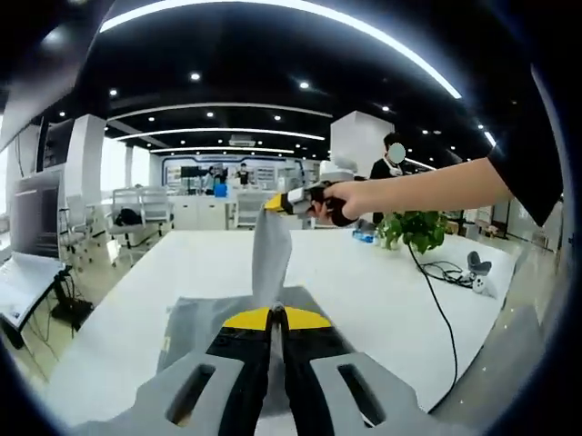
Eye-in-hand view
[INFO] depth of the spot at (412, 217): 0.747 m.
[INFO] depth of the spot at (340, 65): 2.172 m.
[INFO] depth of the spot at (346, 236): 1.188 m.
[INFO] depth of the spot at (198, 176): 5.453 m.
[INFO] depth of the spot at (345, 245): 0.996 m.
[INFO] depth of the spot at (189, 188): 5.404 m.
